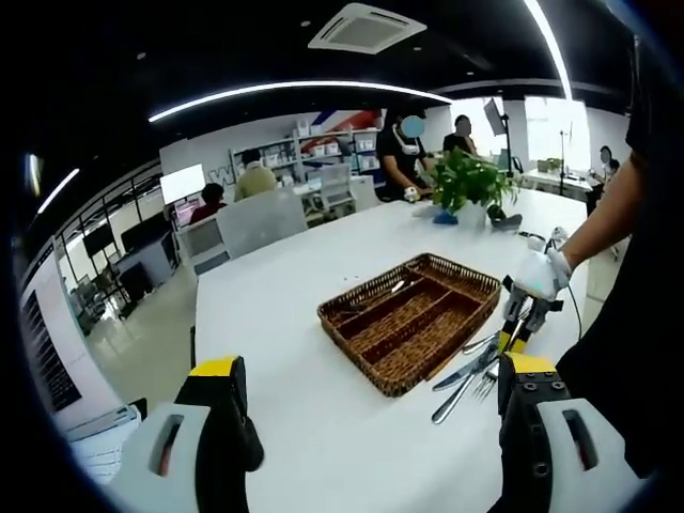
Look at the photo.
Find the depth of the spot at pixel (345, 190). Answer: Approximately 9.8 feet
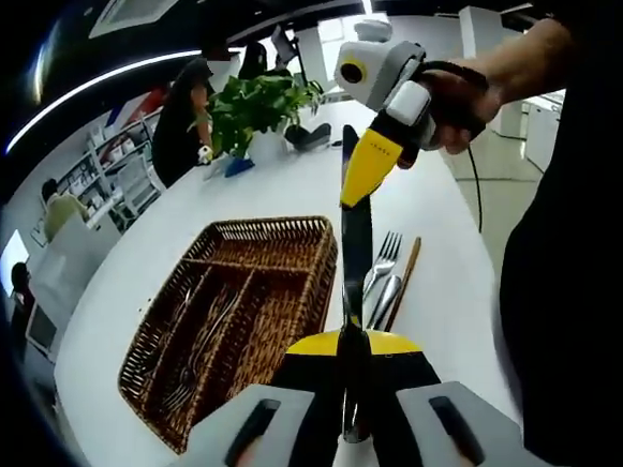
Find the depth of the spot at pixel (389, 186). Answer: Approximately 1.4 feet
